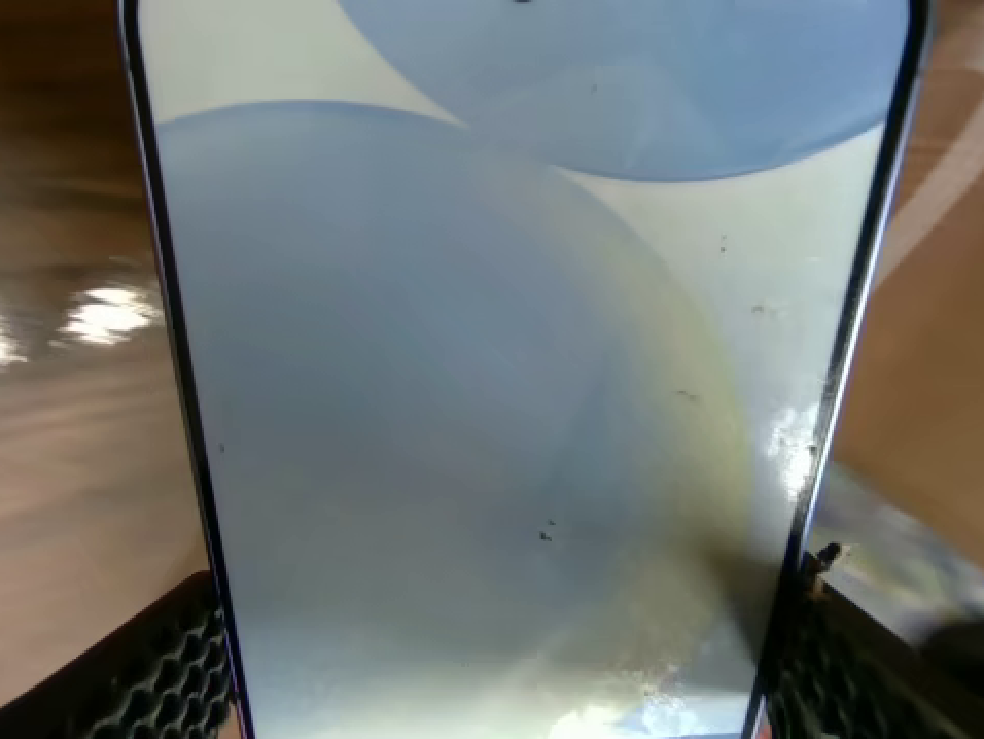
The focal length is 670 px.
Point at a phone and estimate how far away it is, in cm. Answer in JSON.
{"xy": [519, 206], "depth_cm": 6.8}
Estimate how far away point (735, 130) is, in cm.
6.6
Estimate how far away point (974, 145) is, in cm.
38.5
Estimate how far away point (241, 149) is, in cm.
6.7
